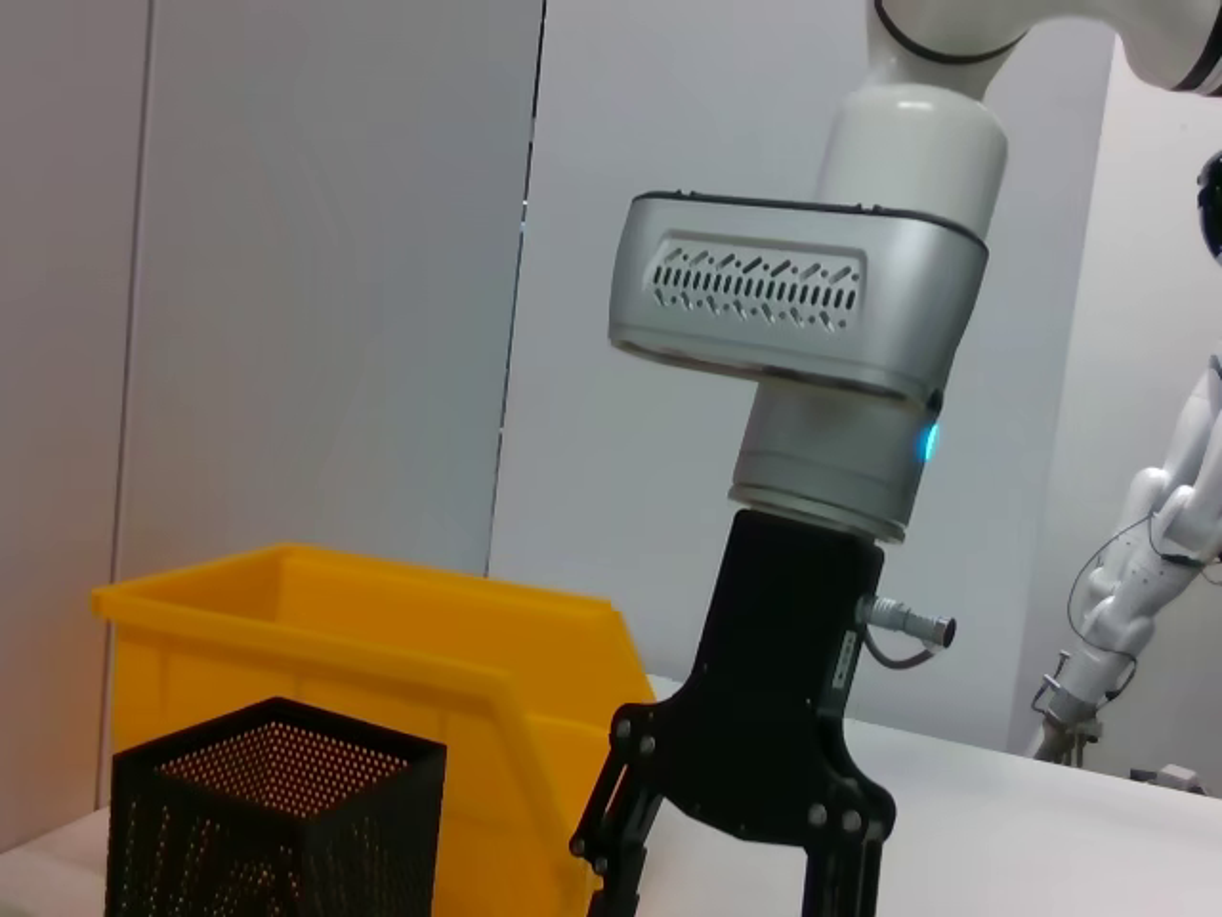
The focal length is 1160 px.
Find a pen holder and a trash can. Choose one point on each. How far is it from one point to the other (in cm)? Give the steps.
Pen holder: pixel (270, 812), depth ~ 31.9 cm
Trash can: pixel (382, 650), depth ~ 43.7 cm
Gap across the image ~ 2.6 cm
Depth gap = 43.7 - 31.9 = 11.8 cm
Distance = sqrt(gap across the image**2 + depth gap**2) = sqrt(2.6**2 + 11.8**2) = 12.1 cm
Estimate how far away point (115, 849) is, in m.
0.342
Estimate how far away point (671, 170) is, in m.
0.857
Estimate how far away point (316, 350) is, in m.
0.659
